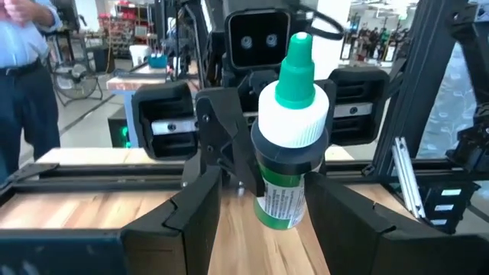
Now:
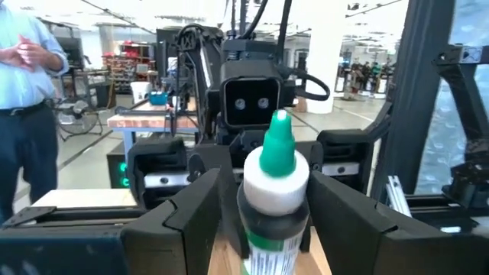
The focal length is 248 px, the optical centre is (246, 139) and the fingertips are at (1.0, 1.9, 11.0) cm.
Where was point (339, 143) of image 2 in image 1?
[352, 83]
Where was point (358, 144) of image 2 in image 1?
[372, 83]
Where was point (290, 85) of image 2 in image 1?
[301, 19]
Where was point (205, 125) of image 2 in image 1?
[208, 71]
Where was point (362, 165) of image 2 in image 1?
[375, 104]
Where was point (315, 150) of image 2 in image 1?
[328, 89]
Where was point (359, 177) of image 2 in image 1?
[371, 117]
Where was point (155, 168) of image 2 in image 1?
[161, 116]
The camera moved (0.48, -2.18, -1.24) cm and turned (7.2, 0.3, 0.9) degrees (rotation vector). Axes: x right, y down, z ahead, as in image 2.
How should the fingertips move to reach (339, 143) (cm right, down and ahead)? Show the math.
In image 1: (352, 83)
Lens distortion: small
With the camera's turn undone = (352, 83) rotated by (-7.2, -0.3, -0.9) degrees = (348, 114)
Disparity in y = 114 - 143 = -29 px
Pixels from centre = 114 - 139 = -25 px
Depth = (focal length * move down - pixels from centre * move ahead) / disparity = (248 * (-2.18) - (-25) * (-1.24)) / (-29) = (-540.64 - 31) / (-29) = -571.64 / (-29) = 19.7 cm
Right of the camera = (x - centre x) * depth / focal length = (339 - 246) * 19.7 / 248 = 7.4 cm
Down from the camera = (y - centre y) * depth / focal length = (143 - 139) * 19.7 / 248 = 0.3 cm
From the fingertips = (right, down, depth) - fingertips = (7.4, 0.3, 19.7) - (1.0, 1.9, 11.0) = (6.4, -1.6, 8.7) cm
Is that point where the fingertips would close? no
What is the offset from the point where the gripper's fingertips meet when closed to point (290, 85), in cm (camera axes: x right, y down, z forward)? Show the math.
In image 1: (301, 19)
Lens distortion: small
With the camera's turn undone = (301, 19) rotated by (-7.2, -0.3, -0.9) degrees = (295, 55)
Disparity in y = 55 - 85 = -30 px
Pixels from centre = 55 - 139 = -84 px
Depth = (focal length * move down - pixels from centre * move ahead) / disparity = (248 * (-2.18) - (-84) * (-1.24)) / (-30) = (-540.64 - 104.16) / (-30) = -644.8 / (-30) = 21.5 cm
Right of the camera = (x - centre x) * depth / focal length = (290 - 246) * 21.5 / 248 = 3.8 cm
Down from the camera = (y - centre y) * depth / focal length = (85 - 139) * 21.5 / 248 = -4.7 cm
From the fingertips = (right, down, depth) - fingertips = (3.8, -4.7, 21.5) - (1.0, 1.9, 11.0) = (2.8, -6.6, 10.5) cm
Is that point where the fingertips would close? no
